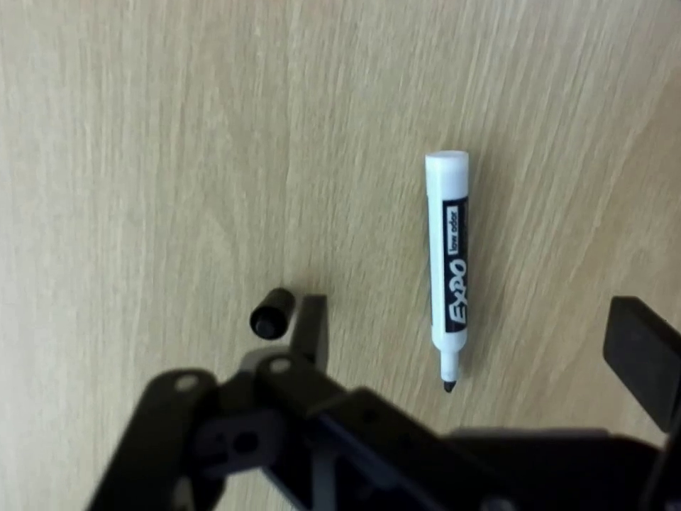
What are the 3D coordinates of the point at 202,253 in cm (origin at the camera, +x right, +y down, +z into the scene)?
(-6.8, -0.1, 26.3)

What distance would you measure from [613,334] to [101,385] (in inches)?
10.50

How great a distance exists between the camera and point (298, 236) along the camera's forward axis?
0.830ft

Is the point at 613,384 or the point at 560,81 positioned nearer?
the point at 560,81

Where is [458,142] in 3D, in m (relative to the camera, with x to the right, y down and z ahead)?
(0.052, -0.050, 0.227)

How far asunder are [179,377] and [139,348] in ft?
0.642

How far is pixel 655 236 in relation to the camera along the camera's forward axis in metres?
0.230

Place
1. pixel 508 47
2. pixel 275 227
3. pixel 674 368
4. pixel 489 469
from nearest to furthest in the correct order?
1. pixel 489 469
2. pixel 674 368
3. pixel 508 47
4. pixel 275 227

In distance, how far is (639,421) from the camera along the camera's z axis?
26.5 cm

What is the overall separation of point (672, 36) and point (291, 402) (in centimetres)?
20.8

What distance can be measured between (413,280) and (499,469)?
170mm

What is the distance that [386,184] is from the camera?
0.781ft

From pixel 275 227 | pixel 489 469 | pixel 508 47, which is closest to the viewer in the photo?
pixel 489 469

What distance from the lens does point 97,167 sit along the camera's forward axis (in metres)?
0.255

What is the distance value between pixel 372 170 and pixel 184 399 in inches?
6.13

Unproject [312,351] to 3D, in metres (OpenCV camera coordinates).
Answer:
(-0.007, 0.023, 0.126)

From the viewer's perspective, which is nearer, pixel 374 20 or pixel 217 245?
pixel 374 20

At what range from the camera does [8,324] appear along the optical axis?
29.4 centimetres

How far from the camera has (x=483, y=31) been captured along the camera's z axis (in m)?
0.211

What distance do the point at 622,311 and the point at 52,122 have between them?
252mm

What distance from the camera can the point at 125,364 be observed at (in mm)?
293

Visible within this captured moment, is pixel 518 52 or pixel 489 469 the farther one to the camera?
pixel 518 52

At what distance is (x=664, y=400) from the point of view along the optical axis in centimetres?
12.6
